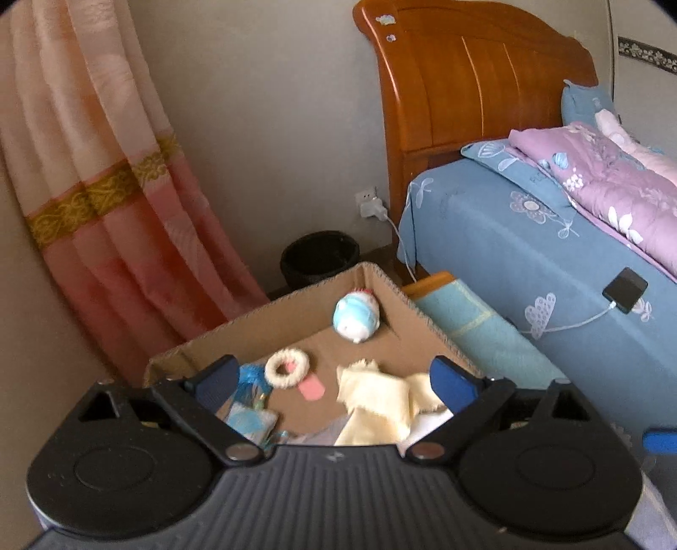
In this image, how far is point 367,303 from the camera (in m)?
0.307

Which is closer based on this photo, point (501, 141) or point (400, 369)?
point (400, 369)

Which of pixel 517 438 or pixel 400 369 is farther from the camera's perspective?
pixel 400 369

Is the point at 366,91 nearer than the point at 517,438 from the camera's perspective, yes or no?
No

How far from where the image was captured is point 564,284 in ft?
1.713

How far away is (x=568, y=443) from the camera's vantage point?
5.1cm

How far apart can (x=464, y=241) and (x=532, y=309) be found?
0.858 feet

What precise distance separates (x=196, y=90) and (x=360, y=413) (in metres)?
0.869

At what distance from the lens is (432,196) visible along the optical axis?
842 mm

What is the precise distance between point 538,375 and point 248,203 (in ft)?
2.945

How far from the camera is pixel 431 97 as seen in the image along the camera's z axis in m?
0.806

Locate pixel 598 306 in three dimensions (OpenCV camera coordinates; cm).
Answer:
(50.6, 4.1, 44.9)

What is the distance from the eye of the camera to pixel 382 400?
9.26 inches

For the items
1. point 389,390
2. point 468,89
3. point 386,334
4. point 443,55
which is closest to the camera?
point 389,390

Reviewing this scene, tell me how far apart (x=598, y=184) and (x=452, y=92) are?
53.5 centimetres

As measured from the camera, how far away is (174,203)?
20.12 inches

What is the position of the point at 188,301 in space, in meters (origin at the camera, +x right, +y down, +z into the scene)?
(-0.291, 0.032, 0.572)

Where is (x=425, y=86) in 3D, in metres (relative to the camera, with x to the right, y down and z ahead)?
(0.270, -0.599, 0.785)

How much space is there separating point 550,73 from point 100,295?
1770mm

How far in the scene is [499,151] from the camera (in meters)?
0.821

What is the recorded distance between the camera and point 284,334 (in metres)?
0.325

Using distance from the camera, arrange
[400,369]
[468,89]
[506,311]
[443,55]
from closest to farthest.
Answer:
[400,369], [506,311], [443,55], [468,89]

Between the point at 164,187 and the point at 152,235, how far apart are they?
89 millimetres
